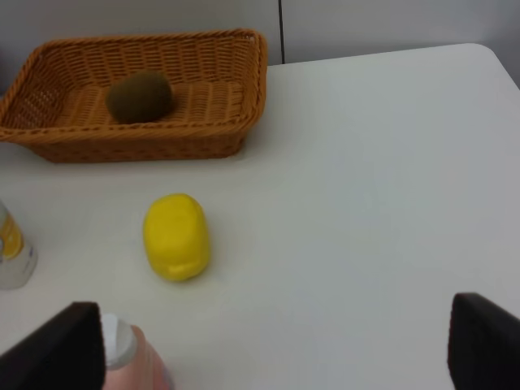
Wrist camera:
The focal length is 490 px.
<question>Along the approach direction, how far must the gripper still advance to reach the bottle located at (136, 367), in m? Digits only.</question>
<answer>0.144</answer>
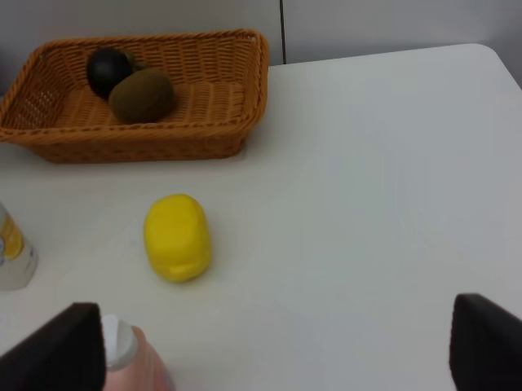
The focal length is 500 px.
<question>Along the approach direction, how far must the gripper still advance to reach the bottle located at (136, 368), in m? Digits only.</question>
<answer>0.143</answer>
